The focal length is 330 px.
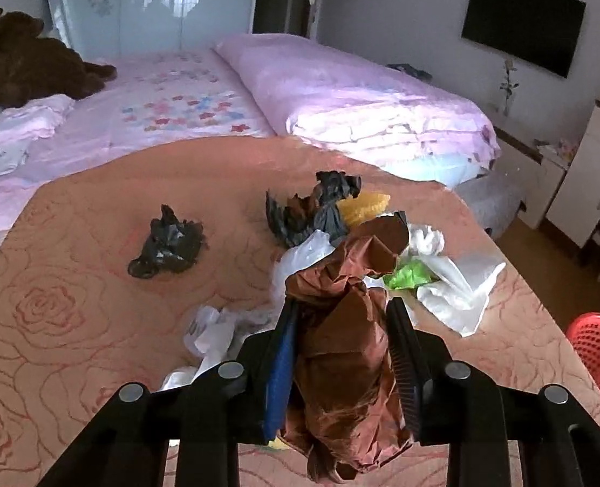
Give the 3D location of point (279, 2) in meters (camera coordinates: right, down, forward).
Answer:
(-0.330, -2.752, 3.112)

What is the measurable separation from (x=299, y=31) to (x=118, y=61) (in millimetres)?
2465

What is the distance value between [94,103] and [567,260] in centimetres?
227.3

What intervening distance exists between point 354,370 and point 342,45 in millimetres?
4044

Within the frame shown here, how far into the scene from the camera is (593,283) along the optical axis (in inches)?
45.08

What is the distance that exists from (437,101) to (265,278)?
3.195ft

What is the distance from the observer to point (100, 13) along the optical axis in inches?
92.27

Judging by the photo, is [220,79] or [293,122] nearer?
[293,122]

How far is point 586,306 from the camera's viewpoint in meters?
1.04

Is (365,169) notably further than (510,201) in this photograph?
No

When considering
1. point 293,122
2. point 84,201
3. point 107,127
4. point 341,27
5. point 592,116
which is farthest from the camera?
point 341,27

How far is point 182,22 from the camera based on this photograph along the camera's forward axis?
2.80 meters

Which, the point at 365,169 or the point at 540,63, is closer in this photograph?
the point at 365,169

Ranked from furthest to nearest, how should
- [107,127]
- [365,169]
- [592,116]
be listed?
[592,116], [107,127], [365,169]

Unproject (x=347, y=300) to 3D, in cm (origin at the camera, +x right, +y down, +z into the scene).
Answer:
(1.5, 1.8, 10.5)

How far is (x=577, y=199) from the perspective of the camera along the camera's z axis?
119.6cm

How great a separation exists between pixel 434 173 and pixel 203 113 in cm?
76.8

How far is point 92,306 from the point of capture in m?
0.24

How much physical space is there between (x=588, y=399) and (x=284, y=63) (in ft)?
4.18

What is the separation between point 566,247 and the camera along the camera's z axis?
4.301ft

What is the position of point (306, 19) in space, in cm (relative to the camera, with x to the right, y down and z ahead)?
(0.3, -264.4, 331.3)

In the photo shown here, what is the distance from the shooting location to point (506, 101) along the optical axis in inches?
64.54

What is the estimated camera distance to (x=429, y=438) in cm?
6.1
